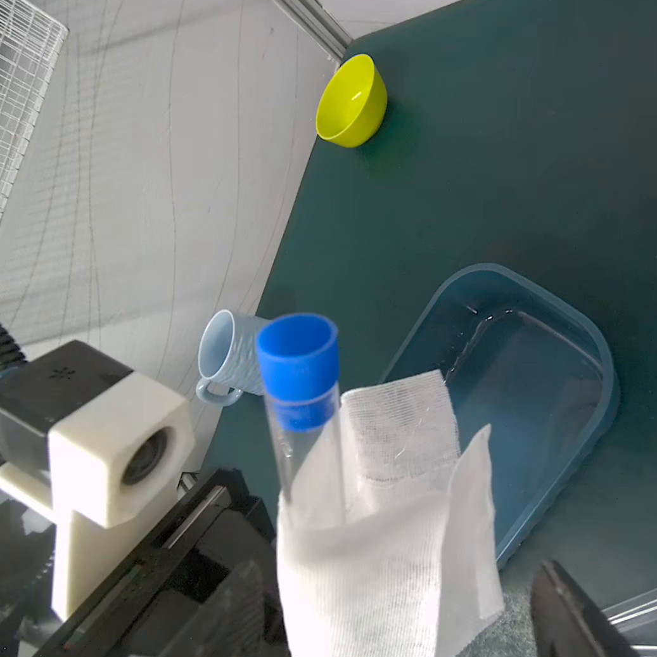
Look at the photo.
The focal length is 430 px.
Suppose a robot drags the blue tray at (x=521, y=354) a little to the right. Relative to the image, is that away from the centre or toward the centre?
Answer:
away from the centre
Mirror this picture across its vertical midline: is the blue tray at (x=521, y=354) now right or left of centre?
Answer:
left
